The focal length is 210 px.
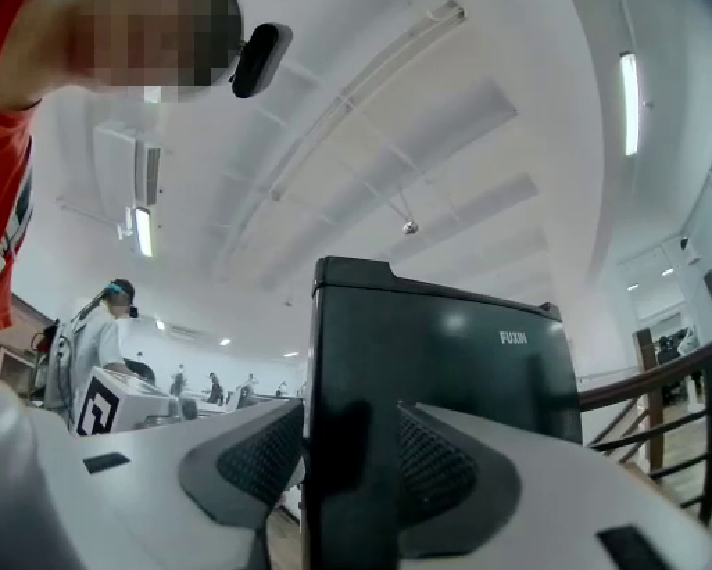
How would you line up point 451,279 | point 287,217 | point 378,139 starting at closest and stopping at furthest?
point 378,139 < point 287,217 < point 451,279

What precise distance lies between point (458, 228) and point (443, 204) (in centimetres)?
57.5

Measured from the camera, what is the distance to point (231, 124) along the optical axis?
175.5cm

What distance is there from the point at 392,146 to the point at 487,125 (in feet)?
3.773

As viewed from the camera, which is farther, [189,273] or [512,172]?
[189,273]

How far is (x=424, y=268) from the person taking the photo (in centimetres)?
457.2

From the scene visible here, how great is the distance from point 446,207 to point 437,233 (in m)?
0.558

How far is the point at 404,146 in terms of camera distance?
2.268 m

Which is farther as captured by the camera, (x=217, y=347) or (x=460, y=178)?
(x=217, y=347)

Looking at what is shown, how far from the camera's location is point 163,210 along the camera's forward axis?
2.497 meters

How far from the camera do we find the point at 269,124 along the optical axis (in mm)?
1855

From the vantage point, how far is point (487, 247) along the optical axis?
3873 mm

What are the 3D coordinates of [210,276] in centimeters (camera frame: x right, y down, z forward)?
(-336.0, -21.3, 422.6)

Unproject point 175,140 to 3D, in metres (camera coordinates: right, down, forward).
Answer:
(-2.117, -1.748, 1.712)

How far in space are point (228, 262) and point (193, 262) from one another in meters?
1.015

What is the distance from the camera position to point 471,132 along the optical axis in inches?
77.83

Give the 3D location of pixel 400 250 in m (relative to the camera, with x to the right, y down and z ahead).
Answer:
(0.889, -0.695, 4.121)

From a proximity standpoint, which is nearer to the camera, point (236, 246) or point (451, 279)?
point (236, 246)

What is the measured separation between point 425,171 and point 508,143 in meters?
1.238

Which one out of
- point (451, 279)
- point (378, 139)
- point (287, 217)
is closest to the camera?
point (378, 139)

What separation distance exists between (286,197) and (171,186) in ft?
5.642

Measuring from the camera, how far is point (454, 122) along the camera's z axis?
195.9 centimetres

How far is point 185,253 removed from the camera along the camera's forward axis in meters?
3.441
